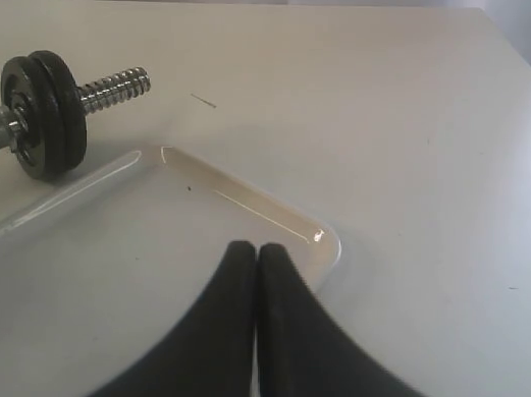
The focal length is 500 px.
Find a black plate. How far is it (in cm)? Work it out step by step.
Location: (72, 122)
Edge pixels: (46, 51), (82, 158)
Size in the image = √((82 − 46)² + (158 − 51)²) = 113 px
Physical size ≈ 8.7 cm
Depth = focal length × physical size ÷ size in the image = 500 × 8.7 ÷ 113 = 38.5 cm
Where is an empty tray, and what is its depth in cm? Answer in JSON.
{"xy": [137, 256], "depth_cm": 35.4}
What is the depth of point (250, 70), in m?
0.59
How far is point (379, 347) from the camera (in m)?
0.30
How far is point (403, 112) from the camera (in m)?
0.51
